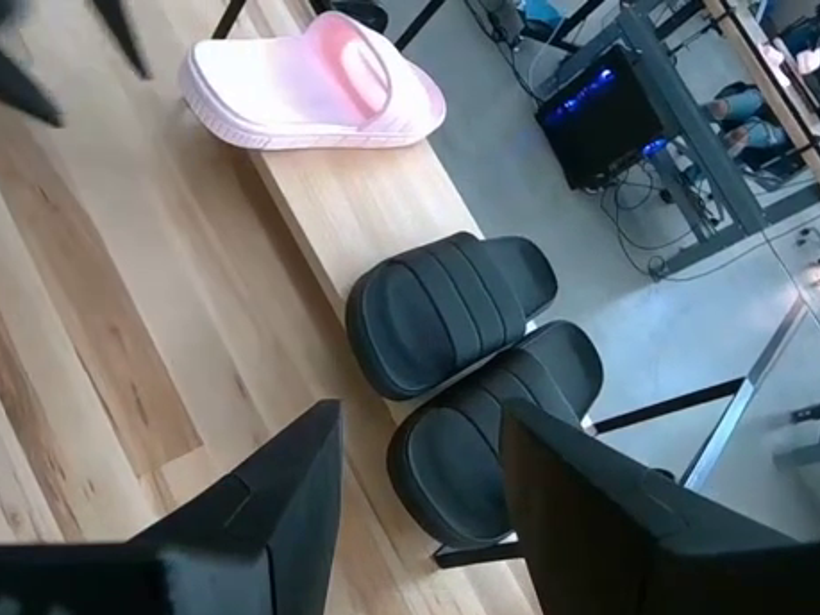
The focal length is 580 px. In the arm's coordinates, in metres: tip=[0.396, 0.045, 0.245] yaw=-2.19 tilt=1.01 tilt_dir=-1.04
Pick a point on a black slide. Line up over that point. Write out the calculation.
Black slide: pixel (443, 303)
Going straight down, the gripper lands at: (120, 565)
Error right in the picture ~ 0.152 m
Error up in the picture ~ 0.165 m
Picture right, in the arm's axes = (cos(yaw), sin(yaw)) = (cos(-2.19), sin(-2.19)) = (-0.580, -0.814)
Picture up, in the arm's axes = (-sin(yaw), cos(yaw)) = (0.814, -0.580)
Move = error right * picture right + error up * picture up = 0.152 * (-0.580, -0.814) + 0.165 * (0.814, -0.580) = (0.046, -0.219) m
Target = tip + move = (0.396, 0.045) + (0.046, -0.219) = (0.442, -0.174) m
Distance to move = sqrt(0.046**2 + (-0.219)**2) = 0.224 m
Lined up to begin with (within 0.02 m)? 0.224 >= 0.02, so no
